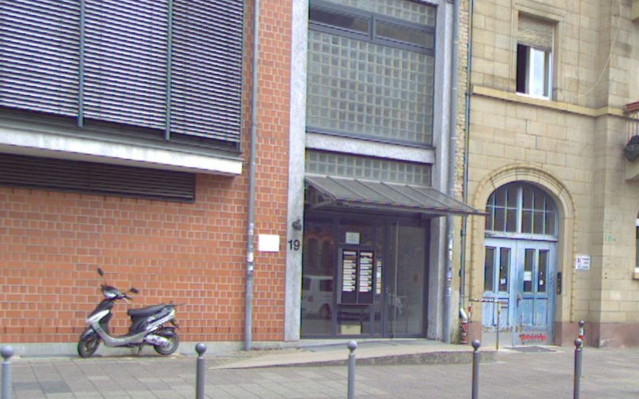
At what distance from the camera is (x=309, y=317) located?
16606mm

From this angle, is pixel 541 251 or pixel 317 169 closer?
pixel 317 169

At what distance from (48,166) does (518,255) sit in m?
9.98

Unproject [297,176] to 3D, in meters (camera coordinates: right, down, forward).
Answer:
(-0.38, -0.39, 14.46)

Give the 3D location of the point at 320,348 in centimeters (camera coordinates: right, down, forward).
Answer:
(2, 256, 1316)

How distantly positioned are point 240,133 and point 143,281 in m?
3.09

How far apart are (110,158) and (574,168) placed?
10402 mm

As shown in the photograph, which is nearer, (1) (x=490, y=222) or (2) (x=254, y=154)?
(2) (x=254, y=154)

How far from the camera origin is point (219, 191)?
45.2 ft

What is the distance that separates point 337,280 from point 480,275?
3.57 m

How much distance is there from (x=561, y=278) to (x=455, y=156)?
400 centimetres

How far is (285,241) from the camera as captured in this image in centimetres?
1422

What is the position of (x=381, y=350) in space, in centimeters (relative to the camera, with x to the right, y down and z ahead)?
(108, 250, 1267)

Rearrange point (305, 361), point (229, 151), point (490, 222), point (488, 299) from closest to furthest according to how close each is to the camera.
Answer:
point (305, 361), point (229, 151), point (488, 299), point (490, 222)

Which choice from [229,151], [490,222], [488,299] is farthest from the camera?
[490,222]

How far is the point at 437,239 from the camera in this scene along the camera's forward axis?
15.6 m

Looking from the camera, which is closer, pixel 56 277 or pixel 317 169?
pixel 56 277

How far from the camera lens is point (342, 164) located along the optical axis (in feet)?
50.3

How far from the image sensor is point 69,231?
12715mm

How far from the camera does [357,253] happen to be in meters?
15.0

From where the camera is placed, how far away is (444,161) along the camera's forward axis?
1583 centimetres

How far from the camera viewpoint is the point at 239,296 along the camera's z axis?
1376 centimetres

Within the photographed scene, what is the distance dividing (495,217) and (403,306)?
14.4ft
